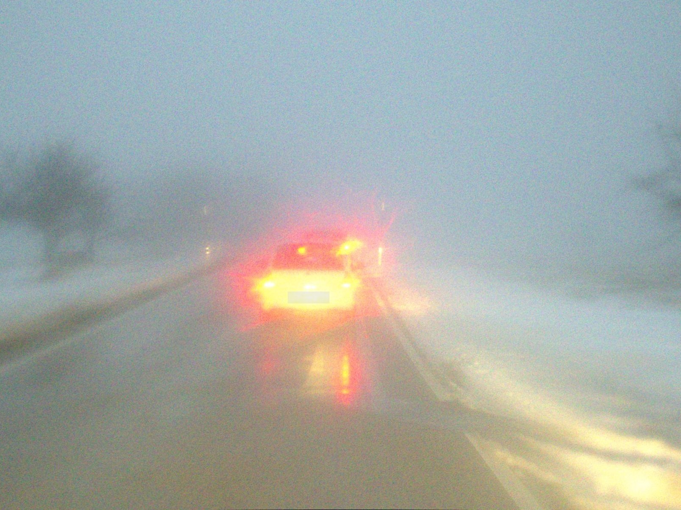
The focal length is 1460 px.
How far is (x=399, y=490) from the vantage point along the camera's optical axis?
8782mm

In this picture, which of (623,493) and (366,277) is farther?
(366,277)

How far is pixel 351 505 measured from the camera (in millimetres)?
8172

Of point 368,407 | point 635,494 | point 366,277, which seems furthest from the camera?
point 366,277

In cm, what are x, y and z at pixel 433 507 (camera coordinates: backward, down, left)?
(-823, 142, -53)

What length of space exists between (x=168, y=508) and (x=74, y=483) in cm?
89

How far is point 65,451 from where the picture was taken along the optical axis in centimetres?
997

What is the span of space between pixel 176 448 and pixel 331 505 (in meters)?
2.29

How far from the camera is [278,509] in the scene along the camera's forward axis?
7.95 metres

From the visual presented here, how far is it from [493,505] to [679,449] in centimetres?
178

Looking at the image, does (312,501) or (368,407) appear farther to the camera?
(368,407)

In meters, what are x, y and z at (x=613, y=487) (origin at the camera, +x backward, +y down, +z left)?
(-8.72, 1.38, -1.63)

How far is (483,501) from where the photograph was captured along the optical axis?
8377 mm

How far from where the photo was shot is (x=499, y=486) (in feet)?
29.1

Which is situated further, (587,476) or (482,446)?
(482,446)

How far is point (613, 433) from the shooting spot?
1033 centimetres

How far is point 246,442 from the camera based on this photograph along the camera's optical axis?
10612 millimetres

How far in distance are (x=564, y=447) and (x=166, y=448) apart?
9.05 ft

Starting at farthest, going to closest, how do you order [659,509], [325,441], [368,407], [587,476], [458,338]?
[458,338] > [368,407] > [325,441] > [587,476] > [659,509]

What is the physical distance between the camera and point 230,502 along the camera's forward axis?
8.21 metres

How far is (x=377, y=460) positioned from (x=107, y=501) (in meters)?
2.11

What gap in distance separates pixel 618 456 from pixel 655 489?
0.54 m

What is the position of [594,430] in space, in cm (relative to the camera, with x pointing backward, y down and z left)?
(-1064, 128, -185)
